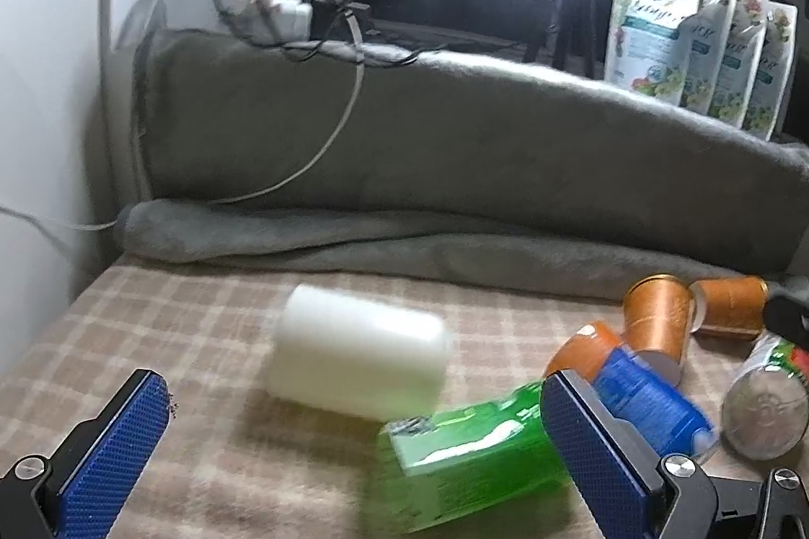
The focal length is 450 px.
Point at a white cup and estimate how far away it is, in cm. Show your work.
Location: (360, 353)
Endpoints: (273, 335), (446, 376)
Apparent size = √((446 − 273)² + (376 − 335)²) = 178 px
Physical size ≈ 9.9 cm
Distance from the camera = focal length × physical size / apparent size = 450 × 9.9 / 178 = 25.0 cm
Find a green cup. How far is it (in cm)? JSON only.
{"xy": [473, 452], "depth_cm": 18.7}
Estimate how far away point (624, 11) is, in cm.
42.9
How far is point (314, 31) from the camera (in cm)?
37.0
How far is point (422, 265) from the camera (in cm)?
40.3
